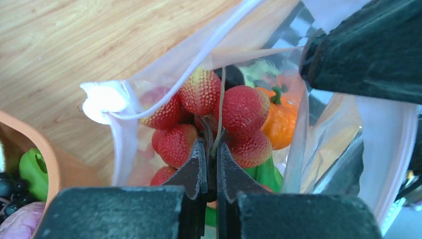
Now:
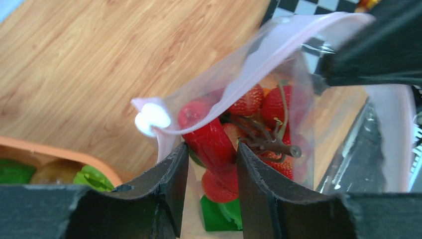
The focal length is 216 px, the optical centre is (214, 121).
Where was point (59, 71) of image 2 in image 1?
[50, 41]
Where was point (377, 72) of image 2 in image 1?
moved
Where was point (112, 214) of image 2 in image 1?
on the gripper
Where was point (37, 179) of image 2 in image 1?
out of view
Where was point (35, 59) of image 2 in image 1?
[30, 22]
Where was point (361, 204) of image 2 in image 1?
on the gripper
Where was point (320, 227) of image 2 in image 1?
on the gripper
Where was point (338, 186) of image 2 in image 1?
hidden
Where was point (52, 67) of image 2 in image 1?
[44, 34]
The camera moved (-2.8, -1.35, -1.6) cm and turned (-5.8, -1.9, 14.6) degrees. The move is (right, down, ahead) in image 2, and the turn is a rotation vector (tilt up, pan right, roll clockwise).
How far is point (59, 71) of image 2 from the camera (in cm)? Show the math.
Same point in image 1: (50, 41)
Lens distortion: small
With the camera's turn undone = (50, 41) rotated by (5.8, 1.9, -14.6) degrees = (38, 62)
Disparity in x = 38 - 59 = -21 px
Pixels from centre = 38 - 214 = -176 px
Depth = (focal length · move right - pixels from centre · move ahead) / disparity = (216 · (-2.8) - (-176) · (-1.6)) / (-21) = (-604.8 - 281.6) / (-21) = -886.4 / (-21) = 42.2 cm
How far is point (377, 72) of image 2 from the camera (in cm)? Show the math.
Same point in image 1: it moved, so can't triangulate
Estimated depth ≈ 8.2 cm
